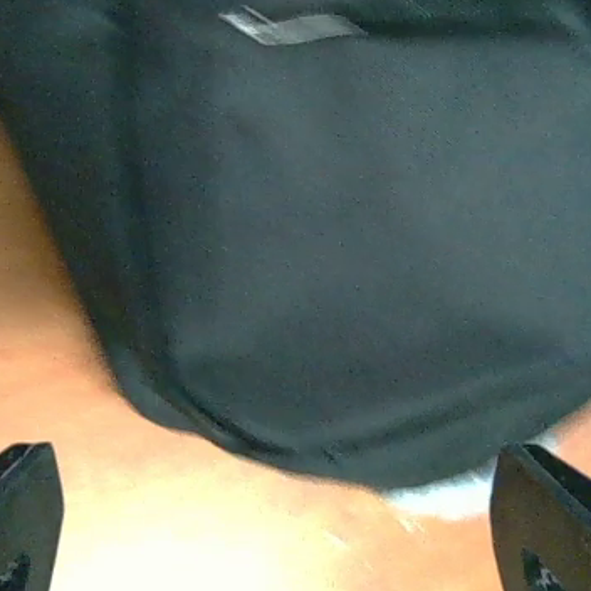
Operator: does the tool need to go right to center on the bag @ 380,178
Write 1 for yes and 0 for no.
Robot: 1
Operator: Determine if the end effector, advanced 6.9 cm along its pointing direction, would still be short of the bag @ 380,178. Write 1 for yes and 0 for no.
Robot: 1
